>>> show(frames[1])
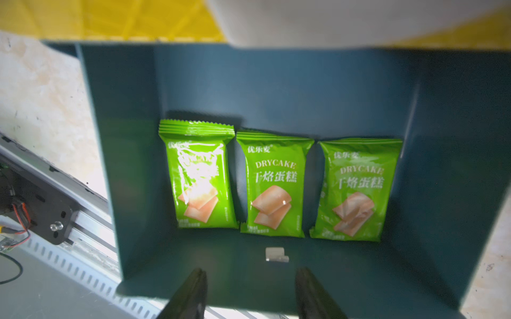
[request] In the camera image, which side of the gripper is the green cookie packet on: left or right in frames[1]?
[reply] Right
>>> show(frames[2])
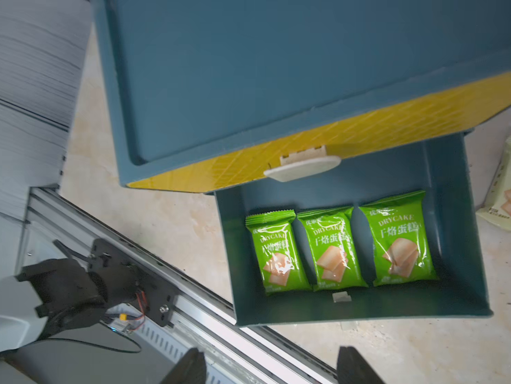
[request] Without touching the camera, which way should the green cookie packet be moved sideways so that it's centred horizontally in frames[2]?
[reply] Left
